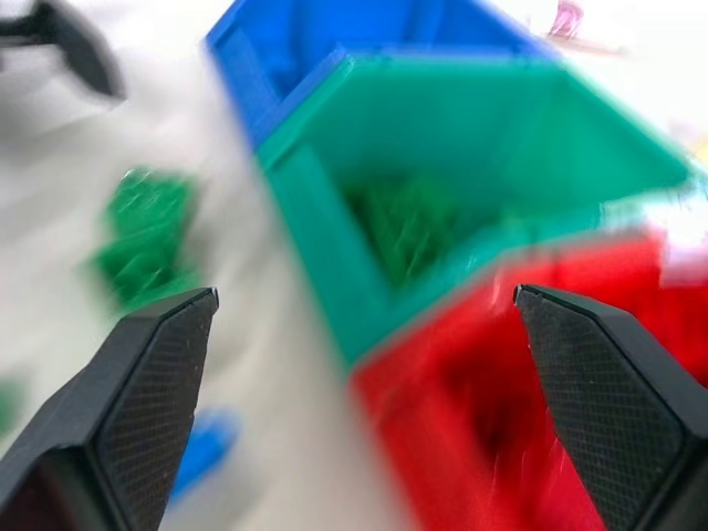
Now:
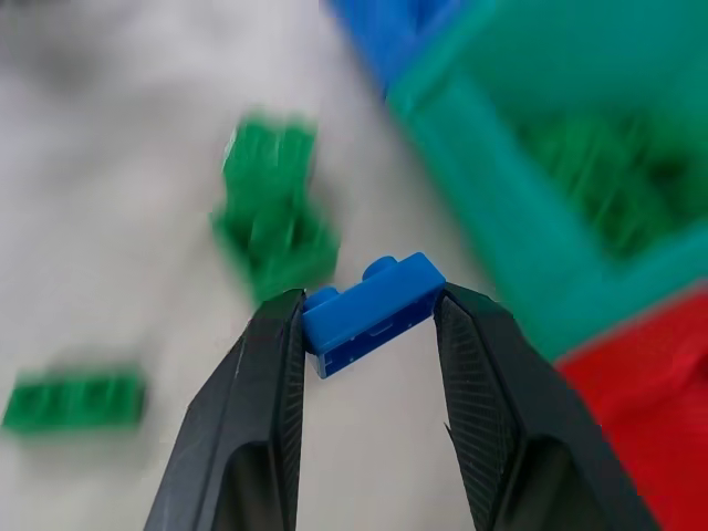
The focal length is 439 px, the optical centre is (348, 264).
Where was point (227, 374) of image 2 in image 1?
on the gripper
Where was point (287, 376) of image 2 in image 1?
on the gripper
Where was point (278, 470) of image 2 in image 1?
on the gripper
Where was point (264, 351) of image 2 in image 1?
on the gripper
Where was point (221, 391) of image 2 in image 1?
on the gripper
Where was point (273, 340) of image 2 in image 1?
on the gripper
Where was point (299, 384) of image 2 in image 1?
on the gripper
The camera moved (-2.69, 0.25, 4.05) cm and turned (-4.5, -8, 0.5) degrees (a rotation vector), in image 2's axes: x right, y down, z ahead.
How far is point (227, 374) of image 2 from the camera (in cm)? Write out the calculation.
Same point in image 1: it moves with the camera, so can't triangulate
Estimated depth ≈ 6.9 cm
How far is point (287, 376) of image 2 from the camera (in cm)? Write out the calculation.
Same point in image 1: it moves with the camera, so can't triangulate
Estimated depth ≈ 6.9 cm
